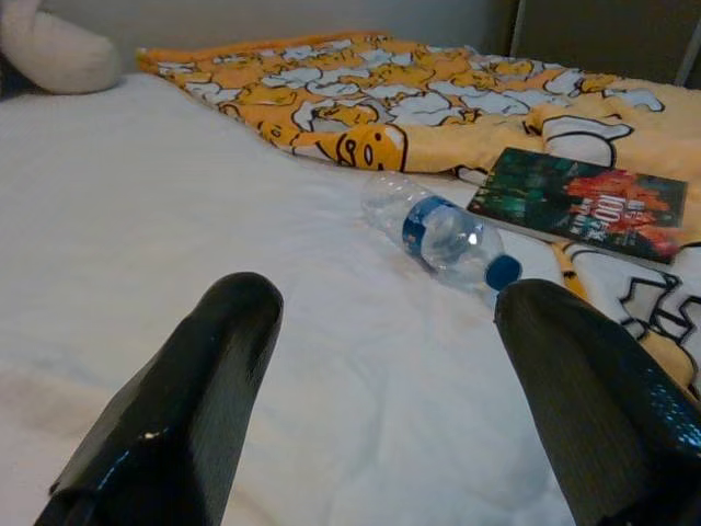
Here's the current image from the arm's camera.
### Can you tell how far the point at x=402, y=247 is from the camera?
about 47.1 centimeters

### Quick one: depth of the point at x=71, y=327?
about 37.4 centimeters

### Relative to the point at x=643, y=373, how far back does the point at x=414, y=195 sit?
about 43.2 centimeters

### Can you tell if the point at x=43, y=64 is more than 58 centimeters away from the camera?
yes

### Please report the distance between the lens and the point at x=525, y=168.
about 55.9 centimeters

### In this image, is the point at x=470, y=316 over 30 centimeters away from the camera?
yes

### Estimate, in the real 3D scene, the distance from the point at x=525, y=168 to the point at x=402, y=247.
about 21.1 centimeters

### Estimate how far the point at x=414, y=195 lies from the point at x=470, y=316 in the physical scene.
about 16.4 centimeters

